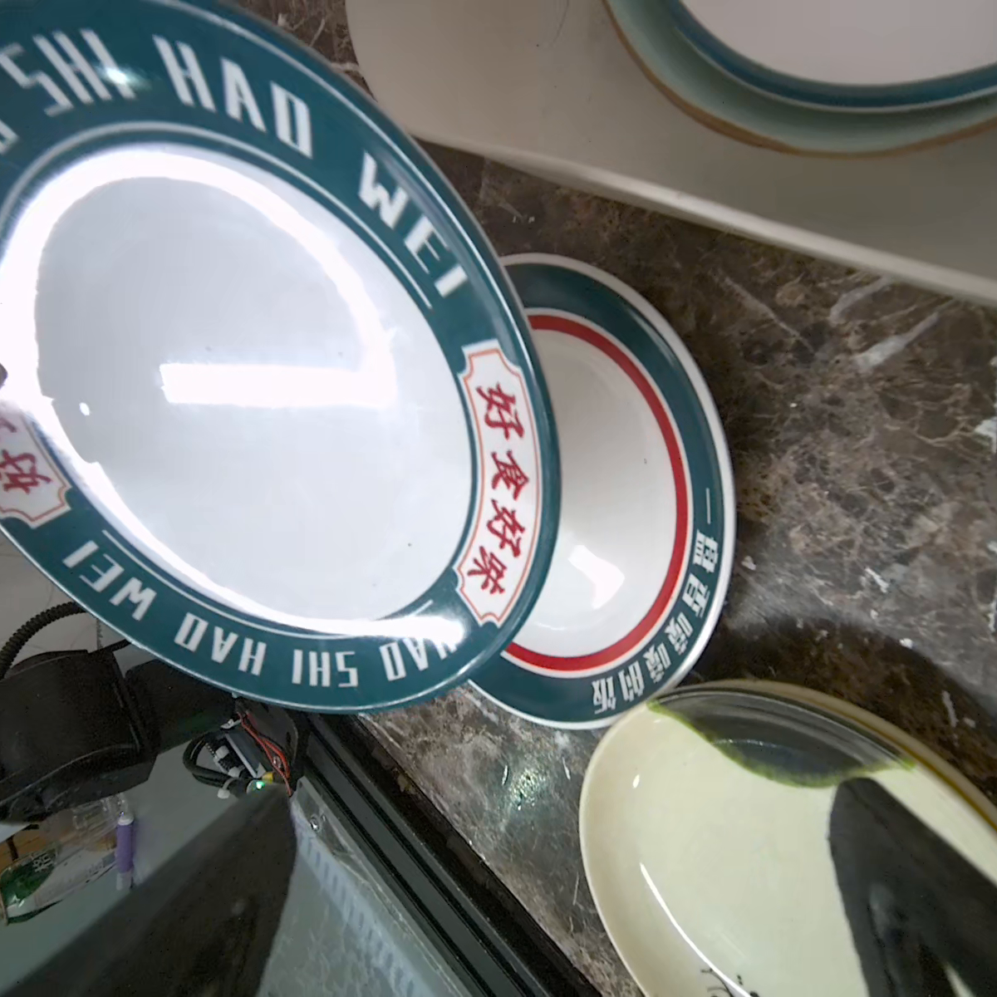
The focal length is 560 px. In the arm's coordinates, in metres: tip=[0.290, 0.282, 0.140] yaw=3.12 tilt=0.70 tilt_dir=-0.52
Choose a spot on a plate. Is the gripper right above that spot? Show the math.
Plate: at (145, 209)
Going straight down, the gripper lands at: (772, 598)
Gap right in the picture ≈ -0.107 m
Gap up in the picture ≈ 0.105 m
Picture right, in the arm's axes = (cos(yaw), sin(yaw)) = (cos(3.12), sin(3.12)) = (-1.000, 0.022)
Picture up, in the arm's axes = (-sin(yaw), cos(yaw)) = (-0.022, -1.000)
Move = gap right × picture right + gap up × picture up = -0.107 × (-1.000, 0.022) + 0.105 × (-0.022, -1.000) = (0.105, -0.107) m
Goal = tip + move = (0.290, 0.282) + (0.105, -0.107) = (0.395, 0.175) m
Length of the move = √(0.105² + (-0.107)²) = 0.150 m
Lined up (within 0.02 m)? 0.150 ≥ 0.02, so no
